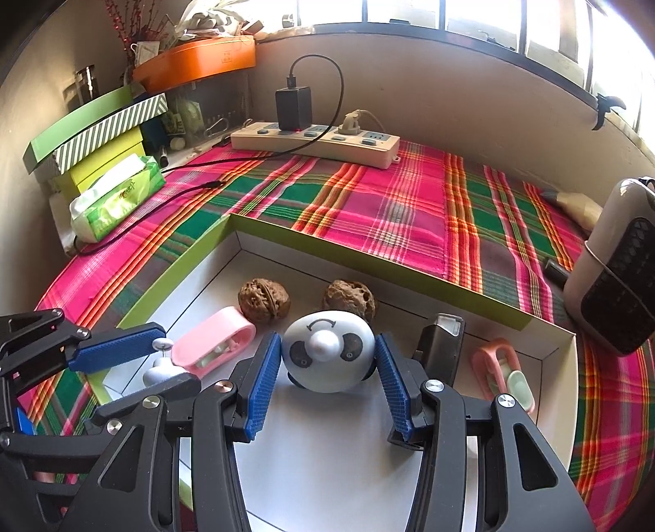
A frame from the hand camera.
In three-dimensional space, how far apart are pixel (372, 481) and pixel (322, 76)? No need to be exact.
553 mm
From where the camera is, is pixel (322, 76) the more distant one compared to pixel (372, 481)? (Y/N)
Y
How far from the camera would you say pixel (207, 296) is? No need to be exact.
160 mm
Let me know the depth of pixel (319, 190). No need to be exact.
246 mm
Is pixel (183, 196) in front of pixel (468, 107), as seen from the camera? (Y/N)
Y
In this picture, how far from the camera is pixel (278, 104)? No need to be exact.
297 mm
